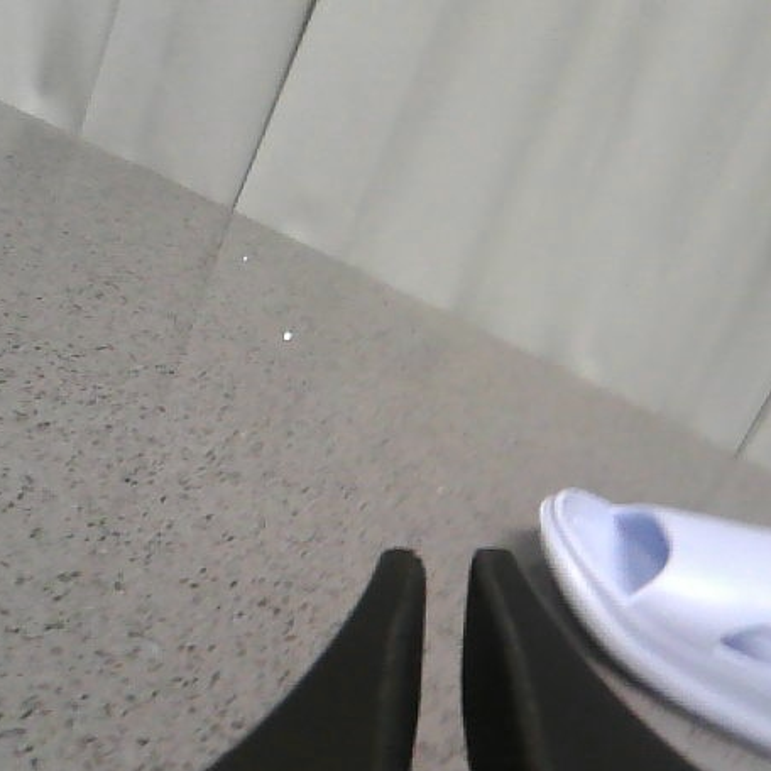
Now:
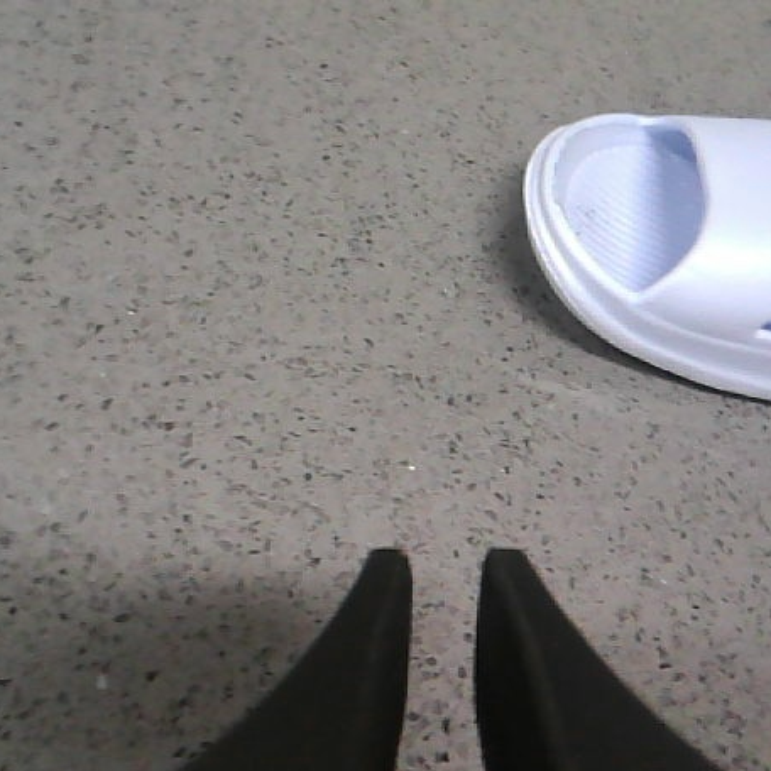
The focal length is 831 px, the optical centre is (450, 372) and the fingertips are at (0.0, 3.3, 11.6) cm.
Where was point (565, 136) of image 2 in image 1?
[566, 493]
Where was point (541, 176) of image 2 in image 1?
[553, 508]
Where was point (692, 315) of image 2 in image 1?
[667, 619]
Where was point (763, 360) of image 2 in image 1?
[721, 678]
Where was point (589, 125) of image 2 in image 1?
[580, 494]
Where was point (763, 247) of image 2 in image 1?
[714, 577]
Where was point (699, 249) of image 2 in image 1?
[668, 574]
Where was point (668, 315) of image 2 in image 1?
[649, 616]
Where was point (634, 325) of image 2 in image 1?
[624, 625]
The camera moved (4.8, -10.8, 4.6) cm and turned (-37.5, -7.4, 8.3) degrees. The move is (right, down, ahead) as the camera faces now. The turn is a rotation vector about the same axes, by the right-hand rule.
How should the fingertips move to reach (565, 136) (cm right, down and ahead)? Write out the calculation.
Match in image 1: (566, 493)
Lens distortion: small
Without the rotation = (566, 493) rotated by (37.5, 7.4, -8.3) degrees = (681, -129)
Parallax in y = -129 - 136 = -265 px
Pixels from centre = -129 - 372 = -501 px
Depth = (focal length × move down - pixels from centre × move ahead) / parallax = (831 × (-10.8) - (-501) × 4.6) / (-265) = (-8974.8 - (-2304.6)) / (-265) = -6670.2 / (-265) = 25.2 cm
Right of the camera = (x - centre x) × depth / focal length = (565 - 450) × 25.2 / 831 = 3.5 cm
Down from the camera = (y - centre y) × depth / focal length = (136 - 372) × 25.2 / 831 = -7.2 cm
Offset = (right, down, depth) - fingertips = (3.5, -7.2, 25.2) - (0.0, 3.3, 11.6) = (3.5, -10.5, 13.6) cm
Between the fingers? no
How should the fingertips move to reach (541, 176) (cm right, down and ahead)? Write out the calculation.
Match in image 1: (553, 508)
Lens distortion: small
Without the rotation = (553, 508) rotated by (37.5, 7.4, -8.3) degrees = (666, -107)
Parallax in y = -107 - 176 = -283 px
Pixels from centre = -107 - 372 = -479 px
Depth = (focal length × move down - pixels from centre × move ahead) / parallax = (831 × (-10.8) - (-479) × 4.6) / (-283) = (-8974.8 - (-2203.4)) / (-283) = -6771.4 / (-283) = 23.9 cm
Right of the camera = (x - centre x) × depth / focal length = (541 - 450) × 23.9 / 831 = 2.6 cm
Down from the camera = (y - centre y) × depth / focal length = (176 - 372) × 23.9 / 831 = -5.6 cm
Offset = (right, down, depth) - fingertips = (2.6, -5.6, 23.9) - (0.0, 3.3, 11.6) = (2.6, -8.9, 12.3) cm
Between the fingers? no
